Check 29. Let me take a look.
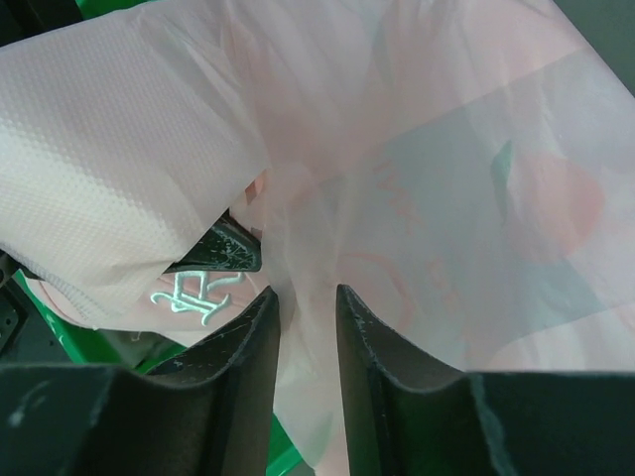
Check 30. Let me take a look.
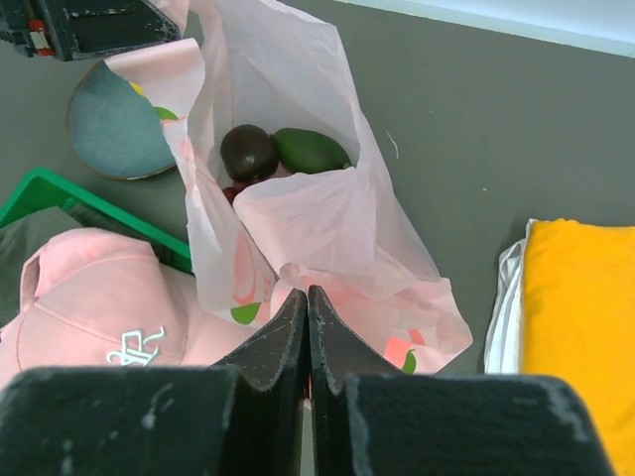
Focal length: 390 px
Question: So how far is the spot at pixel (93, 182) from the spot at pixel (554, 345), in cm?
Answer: 56.6 cm

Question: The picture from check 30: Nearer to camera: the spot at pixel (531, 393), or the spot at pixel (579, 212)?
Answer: The spot at pixel (531, 393)

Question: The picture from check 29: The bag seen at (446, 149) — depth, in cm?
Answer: 27.3 cm

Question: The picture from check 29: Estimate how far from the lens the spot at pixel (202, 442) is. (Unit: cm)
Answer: 5.5 cm

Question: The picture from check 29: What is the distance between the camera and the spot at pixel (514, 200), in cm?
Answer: 26.1 cm

